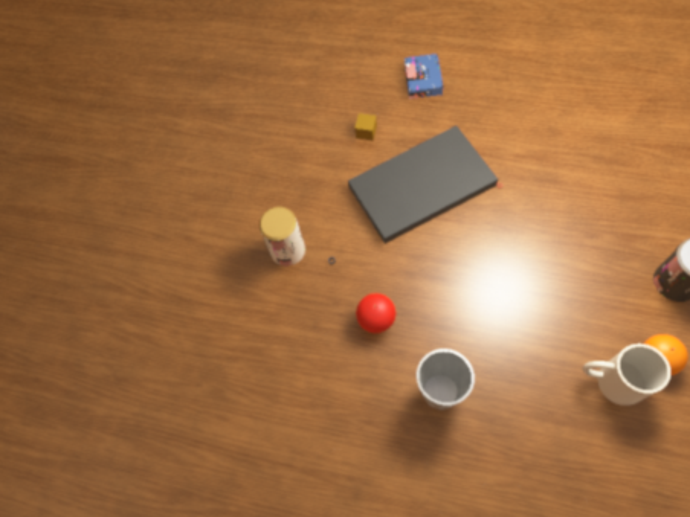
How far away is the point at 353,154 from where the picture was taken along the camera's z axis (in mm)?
1260

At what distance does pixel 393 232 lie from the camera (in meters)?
1.152

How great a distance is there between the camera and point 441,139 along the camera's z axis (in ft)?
4.021

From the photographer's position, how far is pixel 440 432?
1.030 m

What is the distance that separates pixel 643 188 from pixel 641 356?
13.66 inches

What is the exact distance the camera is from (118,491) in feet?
3.368

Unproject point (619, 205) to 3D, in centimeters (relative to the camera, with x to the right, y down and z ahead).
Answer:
(50.4, -9.9, 117.0)

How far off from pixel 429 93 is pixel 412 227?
1.024ft

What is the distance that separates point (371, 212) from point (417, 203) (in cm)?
8.8

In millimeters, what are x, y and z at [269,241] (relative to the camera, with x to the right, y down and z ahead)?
(-133, -30, 1076)

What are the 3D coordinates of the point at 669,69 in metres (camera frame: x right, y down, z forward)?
(0.651, -0.381, 1.282)

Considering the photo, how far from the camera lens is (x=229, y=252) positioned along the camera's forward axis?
46.94 inches

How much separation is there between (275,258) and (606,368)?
58.3 centimetres

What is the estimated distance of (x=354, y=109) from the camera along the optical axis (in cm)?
130.5

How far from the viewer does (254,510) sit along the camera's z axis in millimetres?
1001

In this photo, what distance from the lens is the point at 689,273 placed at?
3.273 feet

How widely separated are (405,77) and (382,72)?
51 mm

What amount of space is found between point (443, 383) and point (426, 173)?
1.317 feet
